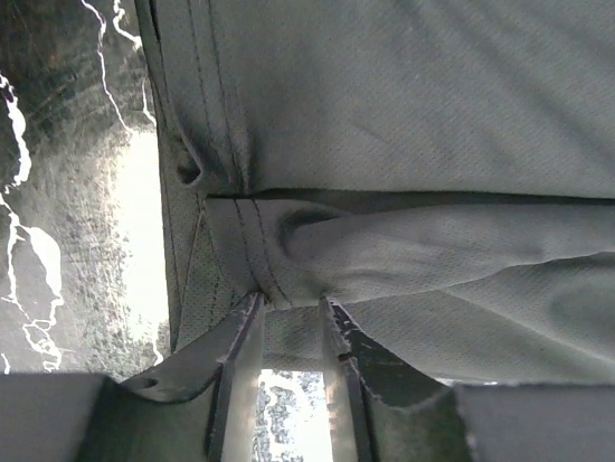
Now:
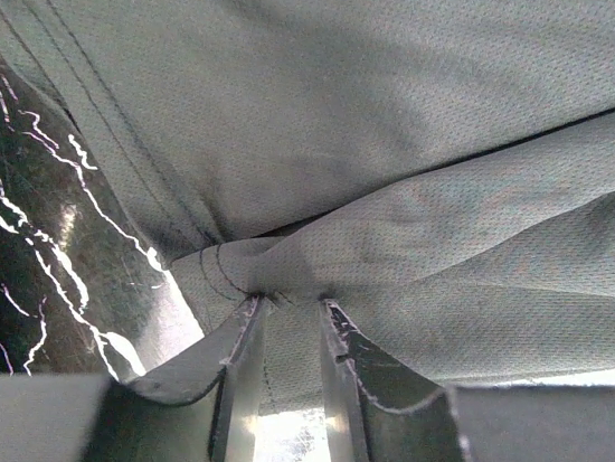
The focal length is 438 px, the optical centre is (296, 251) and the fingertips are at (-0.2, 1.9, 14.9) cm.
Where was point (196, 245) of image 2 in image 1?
[228, 174]
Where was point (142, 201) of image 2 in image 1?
[192, 104]
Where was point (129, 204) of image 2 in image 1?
[178, 99]
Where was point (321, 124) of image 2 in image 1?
[394, 103]
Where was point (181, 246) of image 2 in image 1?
[216, 170]
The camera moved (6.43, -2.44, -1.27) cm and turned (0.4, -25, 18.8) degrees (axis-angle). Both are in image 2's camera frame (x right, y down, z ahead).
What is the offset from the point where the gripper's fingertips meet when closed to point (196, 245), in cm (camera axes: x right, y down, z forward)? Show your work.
Match in image 1: (228, 174)
Lens distortion: small
Corrected for the turn = (228, 174) rotated by (-0.4, 25, -18.8) degrees = (398, 170)
Parallax in x = 398 - 196 = 202 px
Pixels from centre = 398 - 296 = 102 px
Depth = (focal length * move right - pixels from centre * move ahead) / parallax = (438 * 6.43 - 102 * (-1.27)) / 202 = (2816.34 - (-129.54)) / 202 = 2945.88 / 202 = 14.6 cm
Right of the camera = (x - centre x) * depth / focal length = (196 - 296) * 14.6 / 438 = -3.3 cm
Down from the camera = (y - centre y) * depth / focal length = (245 - 251) * 14.6 / 438 = -0.2 cm
From the fingertips = (right, down, depth) - fingertips = (-3.3, -0.2, 14.6) - (-0.2, 1.9, 14.9) = (-3.1, -2.1, -0.3) cm
Between the fingers? maybe
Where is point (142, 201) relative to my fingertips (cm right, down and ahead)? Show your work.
Match in image 1: (192, 104)
Lens distortion: small
Corrected for the turn = (192, 104) rotated by (-0.4, 25, -18.8) degrees = (342, 121)
Parallax in x = 342 - 142 = 200 px
Pixels from centre = 342 - 296 = 46 px
Depth = (focal length * move right - pixels from centre * move ahead) / parallax = (438 * 6.43 - 46 * (-1.27)) / 200 = (2816.34 - (-58.42)) / 200 = 2874.76 / 200 = 14.4 cm
Right of the camera = (x - centre x) * depth / focal length = (142 - 296) * 14.4 / 438 = -5.1 cm
Down from the camera = (y - centre y) * depth / focal length = (201 - 251) * 14.4 / 438 = -1.6 cm
From the fingertips = (right, down, depth) - fingertips = (-5.1, -1.6, 14.4) - (-0.2, 1.9, 14.9) = (-4.9, -3.5, -0.5) cm
Between the fingers? no
